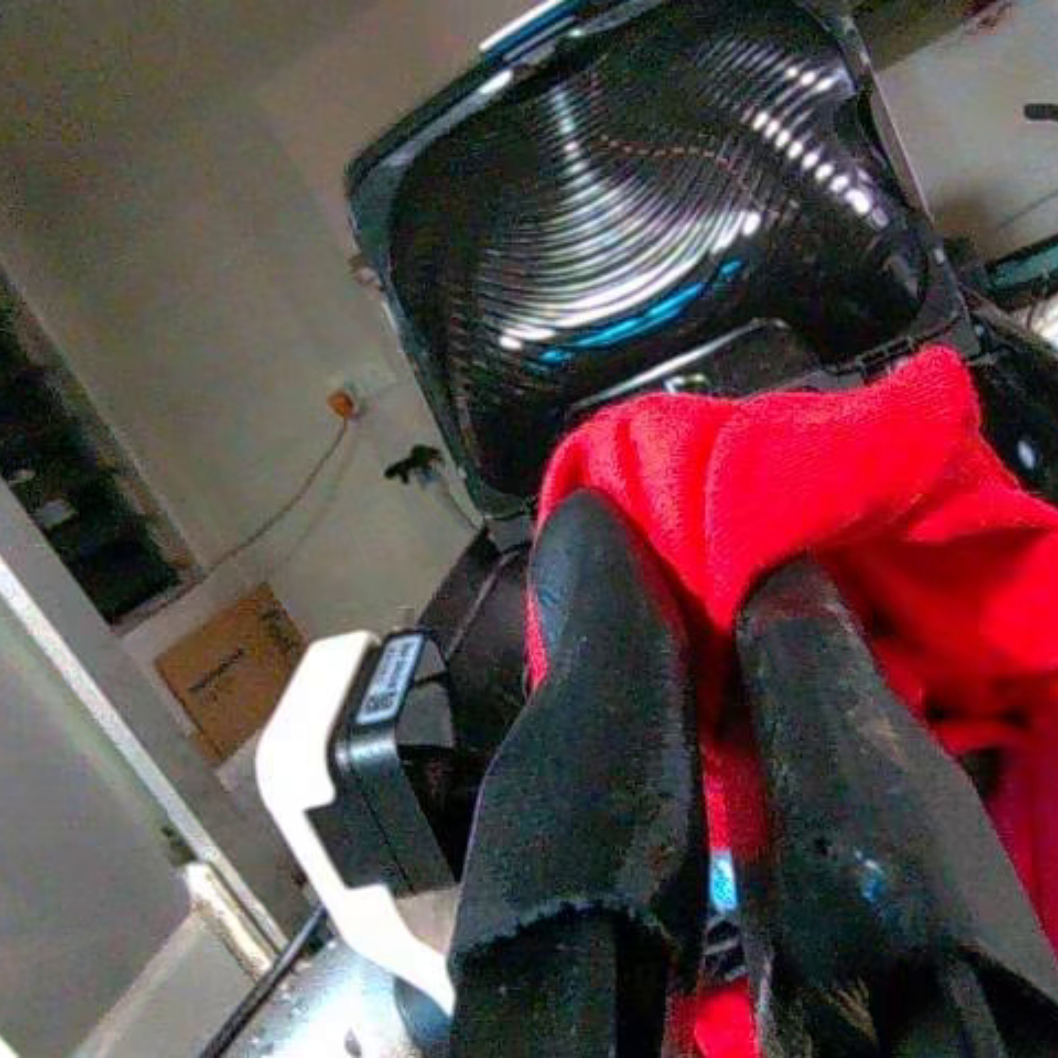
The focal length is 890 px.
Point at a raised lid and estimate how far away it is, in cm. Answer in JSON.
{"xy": [671, 197], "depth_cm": 74.3}
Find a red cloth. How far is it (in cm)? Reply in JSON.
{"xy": [915, 508], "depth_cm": 9.7}
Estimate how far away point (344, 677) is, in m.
0.173
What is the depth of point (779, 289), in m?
0.746
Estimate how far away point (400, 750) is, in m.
0.155
